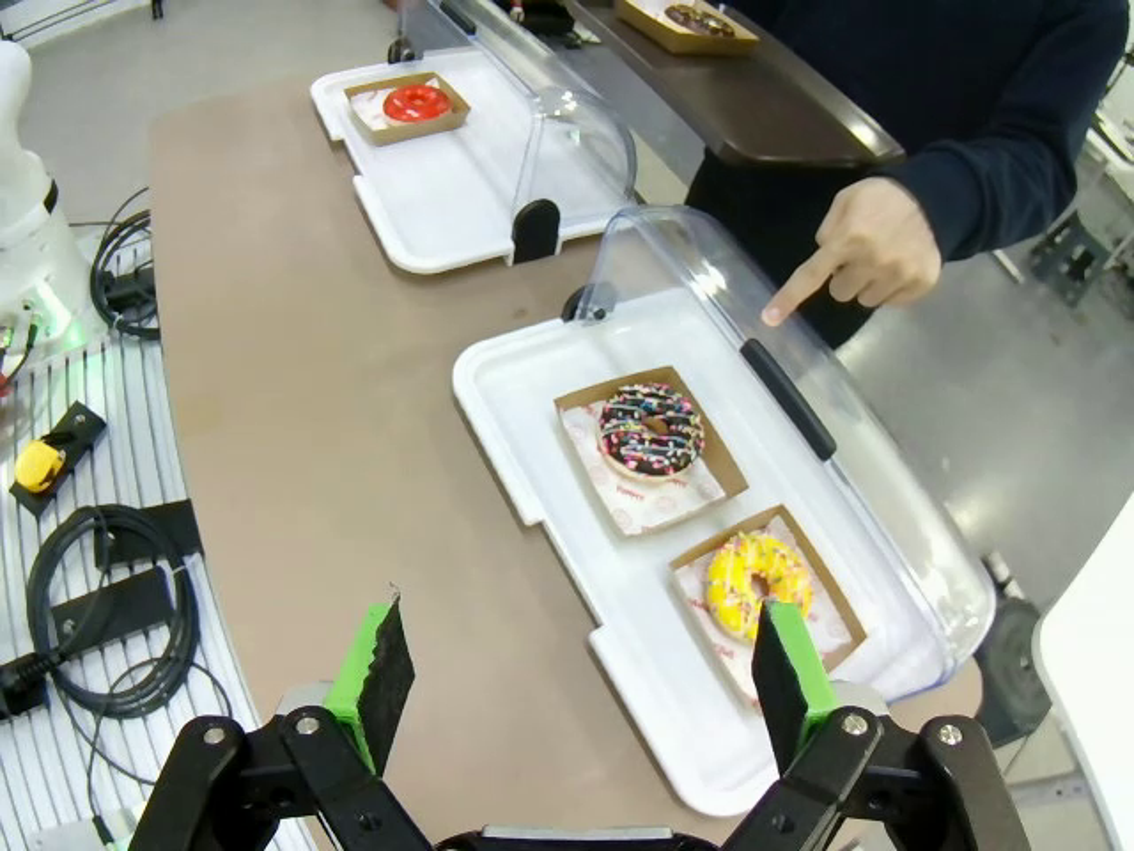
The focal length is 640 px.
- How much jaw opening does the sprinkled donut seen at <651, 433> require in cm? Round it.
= 9
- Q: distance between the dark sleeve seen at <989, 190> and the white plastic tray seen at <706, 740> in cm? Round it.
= 50
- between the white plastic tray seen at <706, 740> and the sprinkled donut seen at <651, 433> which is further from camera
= sprinkled donut
